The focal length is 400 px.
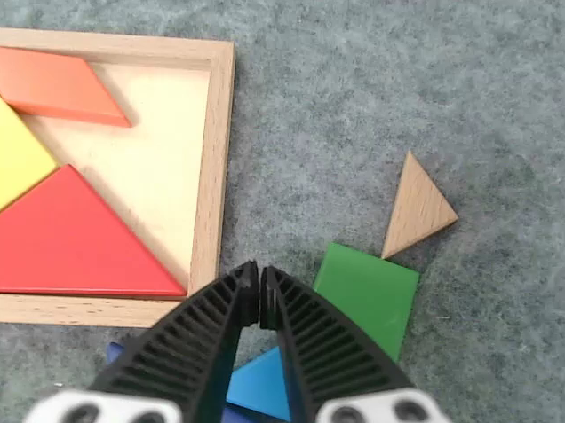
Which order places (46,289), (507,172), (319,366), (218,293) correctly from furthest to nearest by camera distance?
1. (507,172)
2. (46,289)
3. (218,293)
4. (319,366)

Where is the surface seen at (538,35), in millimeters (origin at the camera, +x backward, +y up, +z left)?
(-192, 83, -122)

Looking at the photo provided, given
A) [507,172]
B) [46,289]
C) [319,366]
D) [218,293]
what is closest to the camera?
[319,366]

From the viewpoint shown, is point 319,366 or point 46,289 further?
point 46,289

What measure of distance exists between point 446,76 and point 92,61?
159 mm

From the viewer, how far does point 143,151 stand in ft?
0.548

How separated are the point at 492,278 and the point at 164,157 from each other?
13.9 centimetres

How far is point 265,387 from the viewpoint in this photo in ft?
0.451

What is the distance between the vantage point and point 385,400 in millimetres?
75

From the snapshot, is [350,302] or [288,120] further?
[288,120]

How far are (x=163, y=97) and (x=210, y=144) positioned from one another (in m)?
0.034

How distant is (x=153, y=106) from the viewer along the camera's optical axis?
0.568 feet

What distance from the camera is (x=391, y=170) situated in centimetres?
17.2

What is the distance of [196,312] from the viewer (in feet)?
0.337

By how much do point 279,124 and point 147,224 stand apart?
0.070 metres

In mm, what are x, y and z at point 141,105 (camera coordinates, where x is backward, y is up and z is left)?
(-173, 46, 61)

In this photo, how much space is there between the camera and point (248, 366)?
0.458 feet

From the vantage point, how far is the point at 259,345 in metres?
0.150

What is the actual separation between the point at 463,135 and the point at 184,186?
0.121 metres

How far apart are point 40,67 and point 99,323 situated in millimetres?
108

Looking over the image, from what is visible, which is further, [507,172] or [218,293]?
[507,172]

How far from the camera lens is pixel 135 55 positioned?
0.174 meters

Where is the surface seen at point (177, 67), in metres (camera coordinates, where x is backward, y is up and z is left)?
(-0.178, 0.064, 0.047)
